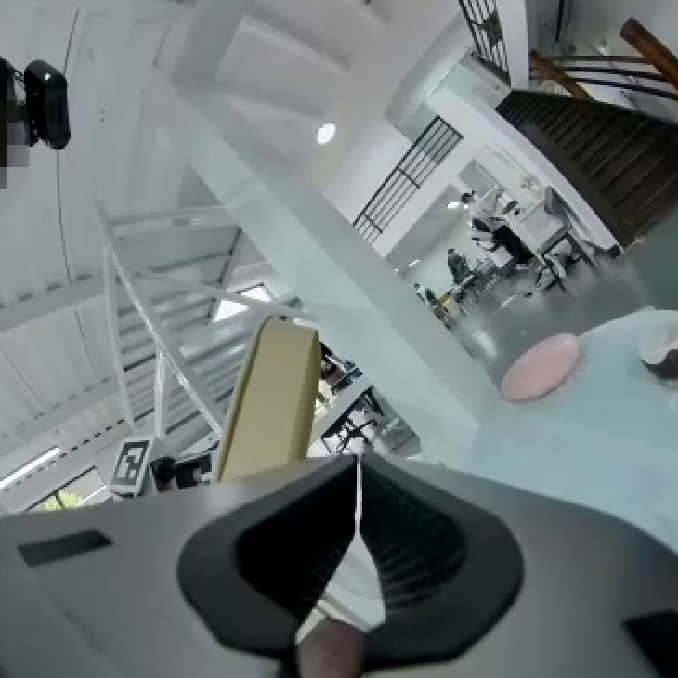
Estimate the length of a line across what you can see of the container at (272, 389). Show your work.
Physical span ≈ 5.9 cm
Edge pixels: (232, 395), (314, 413)
Span in pixels = √((314 − 232)² + (413 − 395)²) = 84 px
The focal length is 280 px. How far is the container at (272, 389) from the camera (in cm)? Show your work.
Depth = focal length × physical span / span in pixels = 280 × 5.9 / 84 = 19.7 cm
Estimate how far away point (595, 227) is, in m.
1.824
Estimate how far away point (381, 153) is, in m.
6.129
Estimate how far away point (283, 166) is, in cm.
100.6
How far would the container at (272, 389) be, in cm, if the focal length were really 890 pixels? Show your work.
Depth = focal length × physical span / span in pixels = 890 × 5.9 / 84 = 62.5 cm
